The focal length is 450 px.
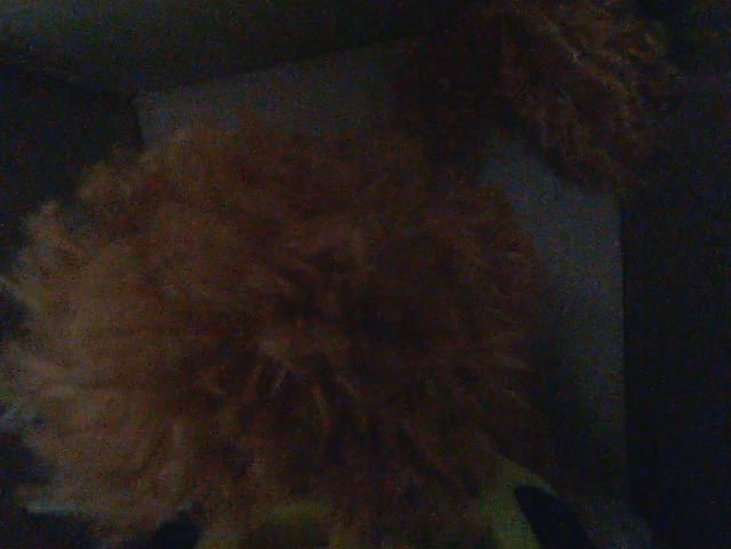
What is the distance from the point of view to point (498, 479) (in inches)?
2.55

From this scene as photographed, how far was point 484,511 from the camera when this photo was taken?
0.194 ft

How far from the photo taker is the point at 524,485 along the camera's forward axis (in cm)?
6.4

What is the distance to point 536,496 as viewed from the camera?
0.061 metres
